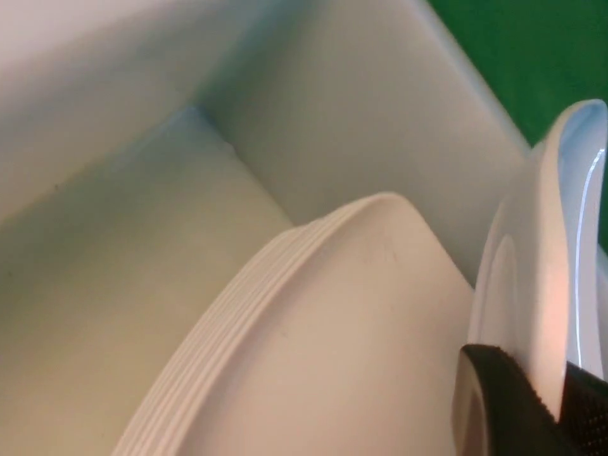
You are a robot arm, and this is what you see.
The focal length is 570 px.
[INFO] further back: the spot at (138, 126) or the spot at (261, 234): The spot at (261, 234).
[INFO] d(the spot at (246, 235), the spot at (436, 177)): 4.6 in.
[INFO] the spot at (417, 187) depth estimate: 12.2 in.
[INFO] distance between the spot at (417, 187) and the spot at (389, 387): 4.2 in.
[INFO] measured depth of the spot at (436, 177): 12.0 in.
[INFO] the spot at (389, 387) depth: 10.6 in.
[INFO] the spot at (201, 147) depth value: 13.5 in.
